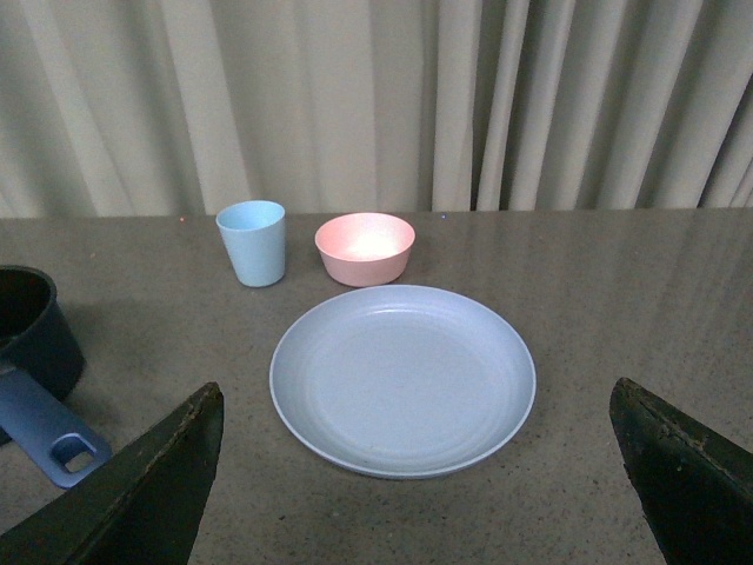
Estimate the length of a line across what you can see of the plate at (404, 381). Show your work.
True span ≈ 21.6 cm
Edges: (270, 381), (535, 381)
Span in pixels = 535 − 270 = 265 px
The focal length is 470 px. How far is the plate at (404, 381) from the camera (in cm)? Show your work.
Depth = focal length × true span ÷ span in pixels = 470 × 21.6 ÷ 265 = 38.3 cm
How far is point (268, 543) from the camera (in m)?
0.302
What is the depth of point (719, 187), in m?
0.696
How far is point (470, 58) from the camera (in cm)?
57.9
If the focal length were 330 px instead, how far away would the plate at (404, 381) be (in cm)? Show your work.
Depth = focal length × true span ÷ span in pixels = 330 × 21.6 ÷ 265 = 26.9 cm
